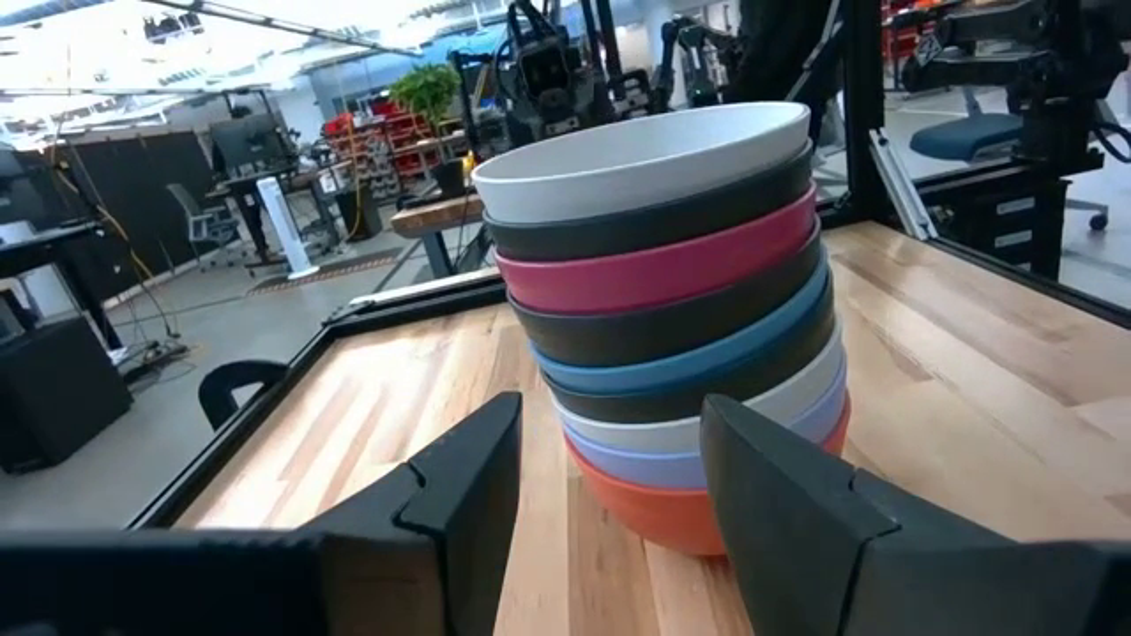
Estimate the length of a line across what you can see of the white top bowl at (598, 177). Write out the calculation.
Actual size ≈ 12.5 cm
Edges: (482, 197), (806, 126)
Size in the image = sqrt((806 - 482)^2 + (197 - 126)^2) = 332 px
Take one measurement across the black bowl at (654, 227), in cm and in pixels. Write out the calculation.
Actual size ≈ 12.6 cm
Edges: (495, 243), (810, 179)
Size in the image = sqrt((810 - 495)^2 + (243 - 179)^2) = 321 px
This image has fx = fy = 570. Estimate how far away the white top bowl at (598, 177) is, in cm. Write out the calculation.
Depth = focal length * actual size / size in the image = 570 * 12.5 / 332 = 21.5 cm
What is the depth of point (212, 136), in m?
4.908
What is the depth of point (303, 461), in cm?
49.6
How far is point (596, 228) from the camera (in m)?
0.205
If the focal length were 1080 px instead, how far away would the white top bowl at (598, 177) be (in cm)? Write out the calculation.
Depth = focal length * actual size / size in the image = 1080 * 12.5 / 332 = 40.7 cm
